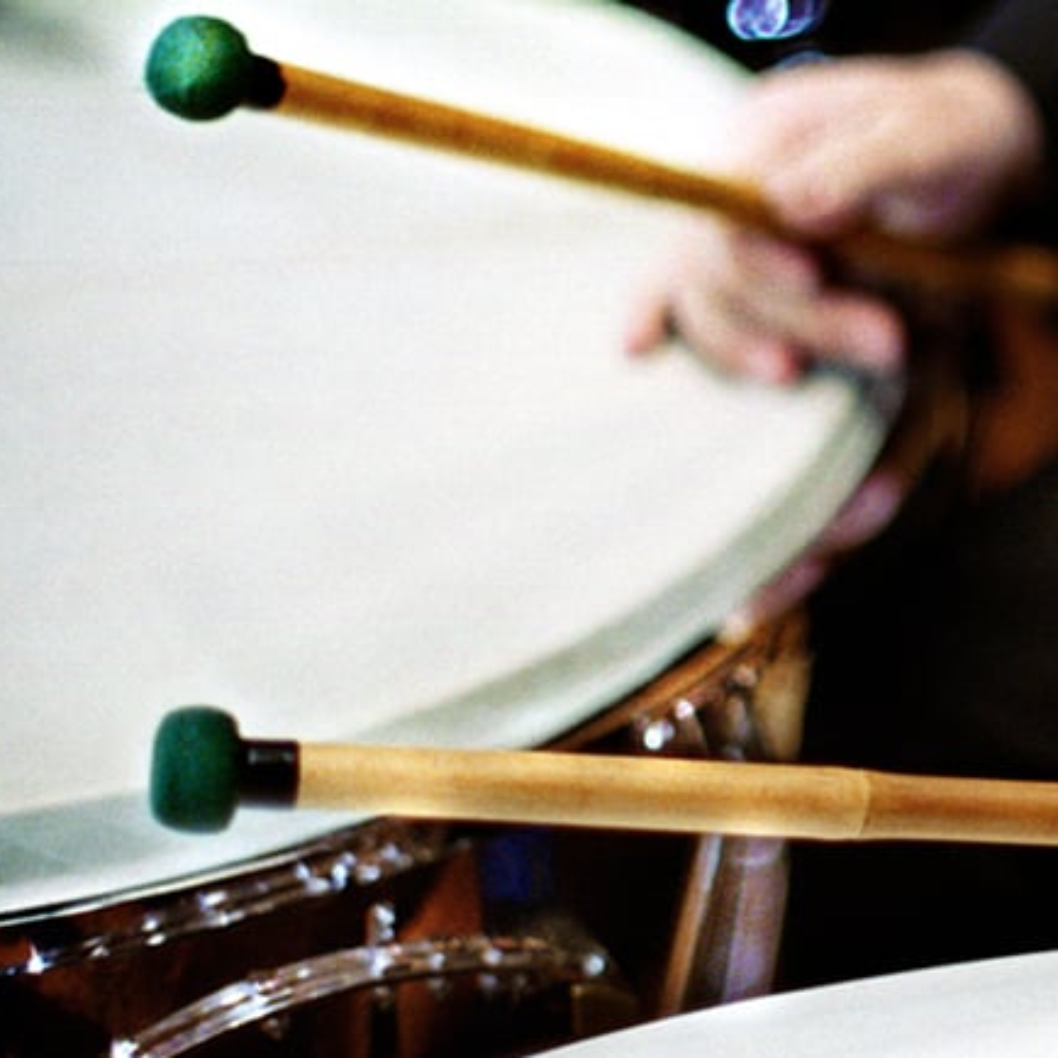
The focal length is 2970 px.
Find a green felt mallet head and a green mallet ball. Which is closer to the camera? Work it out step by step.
Green felt mallet head: pixel (215, 769), depth ≈ 67.8 cm
Green mallet ball: pixel (205, 69), depth ≈ 89.7 cm
Depths: 67.8 < 89.7
Closer: green felt mallet head
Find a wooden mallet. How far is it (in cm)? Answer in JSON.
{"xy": [656, 795], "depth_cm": 70.3}
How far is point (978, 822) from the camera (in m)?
0.74
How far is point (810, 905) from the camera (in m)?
1.23
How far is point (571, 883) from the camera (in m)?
0.83
